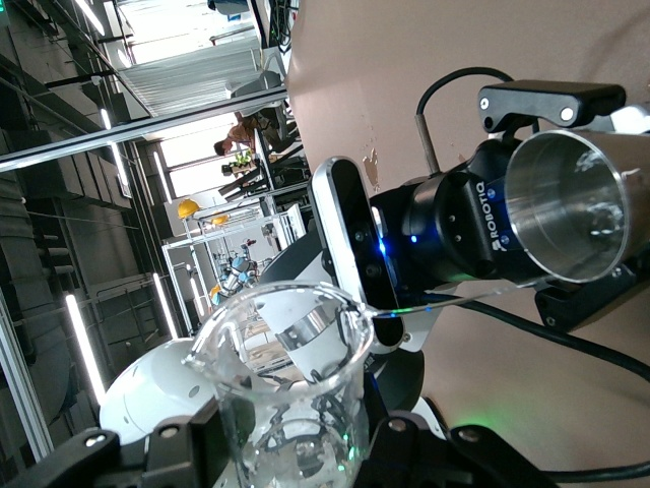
Prompt: Does the camera see the shiny metal cylinder @ <573, 203> at a greater distance than the cup @ <283, 391>? Answer in JSON.
Response: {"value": true}

Prompt: Less than 30 cm from the camera: is that where point <507, 278> is? Answer in JSON.
Response: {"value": true}

Prompt: Which of point <627, 415> or point <254, 432> is the shorter distance from the camera? Answer in JSON.
Response: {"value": "point <254, 432>"}

Prompt: Tell me the distance from the viewpoint to point <536, 253>. I need it in centimeters. Answer in JSON.
Response: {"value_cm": 16.8}

